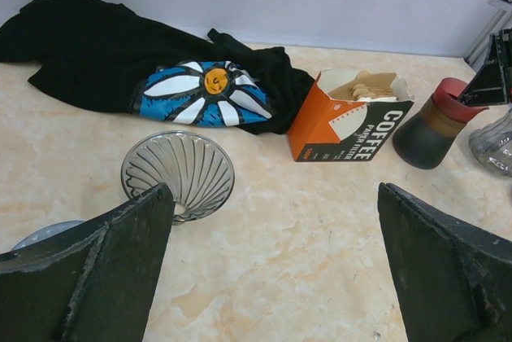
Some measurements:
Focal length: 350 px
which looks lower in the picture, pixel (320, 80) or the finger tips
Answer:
the finger tips
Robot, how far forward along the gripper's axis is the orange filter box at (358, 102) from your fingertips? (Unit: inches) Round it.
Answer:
10in
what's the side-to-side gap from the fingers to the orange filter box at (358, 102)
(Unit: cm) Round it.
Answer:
right 10cm
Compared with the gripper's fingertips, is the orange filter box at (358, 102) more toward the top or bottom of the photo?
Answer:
top
